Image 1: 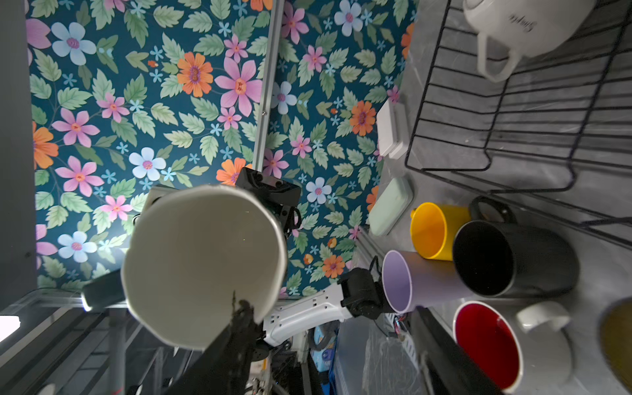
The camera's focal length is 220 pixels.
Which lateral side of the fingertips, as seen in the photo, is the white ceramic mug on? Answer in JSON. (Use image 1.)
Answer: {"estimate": "right"}
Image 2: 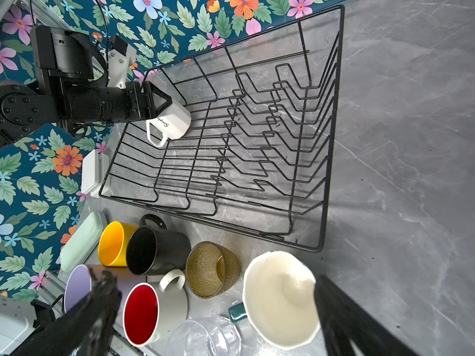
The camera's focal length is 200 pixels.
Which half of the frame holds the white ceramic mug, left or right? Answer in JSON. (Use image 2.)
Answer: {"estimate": "left"}
